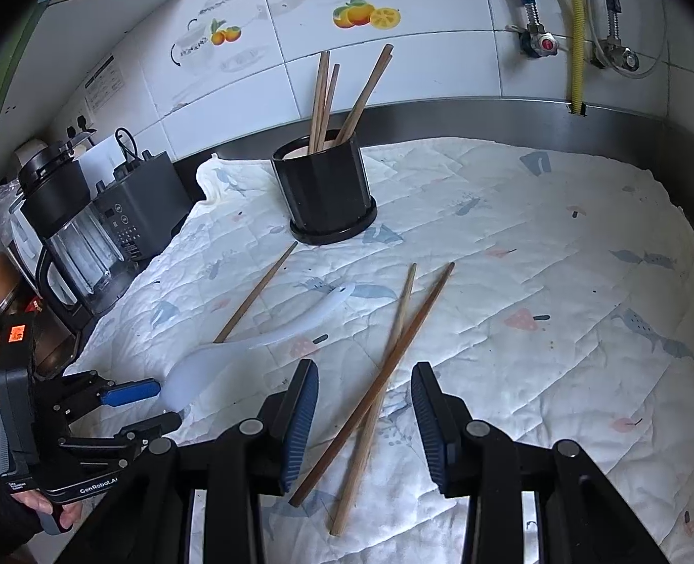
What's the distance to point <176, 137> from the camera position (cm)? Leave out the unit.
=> 54
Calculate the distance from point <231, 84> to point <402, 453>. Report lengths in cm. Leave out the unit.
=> 59
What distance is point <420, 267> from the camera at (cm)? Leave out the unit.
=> 29
